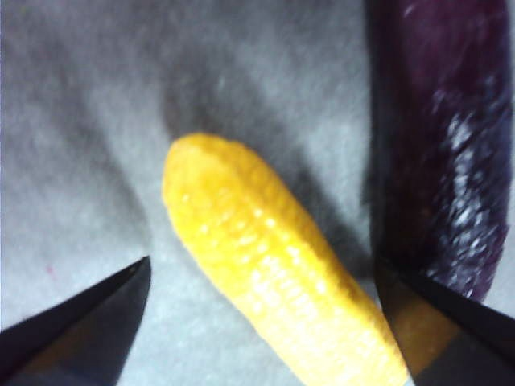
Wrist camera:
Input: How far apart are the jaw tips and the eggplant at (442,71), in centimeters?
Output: 8.4 centimeters
